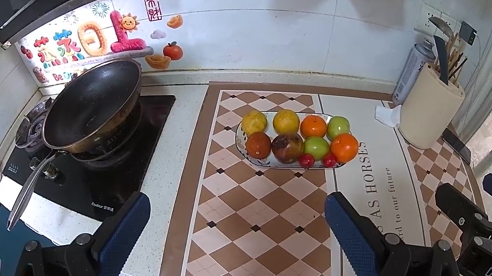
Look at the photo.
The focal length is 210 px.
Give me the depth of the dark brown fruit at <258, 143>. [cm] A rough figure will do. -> 42 centimeters
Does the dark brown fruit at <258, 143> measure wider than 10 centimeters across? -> no
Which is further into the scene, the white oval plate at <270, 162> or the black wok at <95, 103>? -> the black wok
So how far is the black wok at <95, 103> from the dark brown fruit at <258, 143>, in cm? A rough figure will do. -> 47 centimeters
